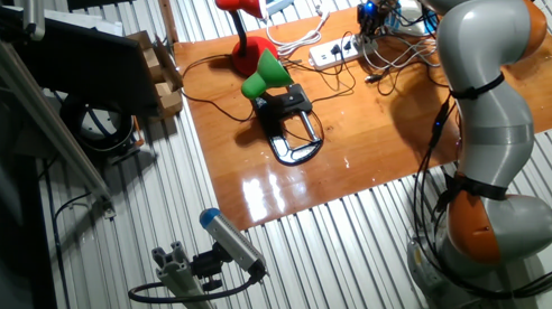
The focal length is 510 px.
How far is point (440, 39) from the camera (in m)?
0.969
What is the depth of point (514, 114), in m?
0.945
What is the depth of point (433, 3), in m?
1.094
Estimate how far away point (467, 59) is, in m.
0.935
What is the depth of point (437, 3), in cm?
108.8
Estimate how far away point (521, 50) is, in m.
0.957
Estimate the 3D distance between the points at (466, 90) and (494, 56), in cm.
7.9
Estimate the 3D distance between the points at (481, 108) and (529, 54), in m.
0.143
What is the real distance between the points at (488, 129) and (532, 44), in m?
0.181
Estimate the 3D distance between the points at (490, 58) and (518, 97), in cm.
9.6
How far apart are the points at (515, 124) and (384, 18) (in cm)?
59.9
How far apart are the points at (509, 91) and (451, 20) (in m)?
0.171
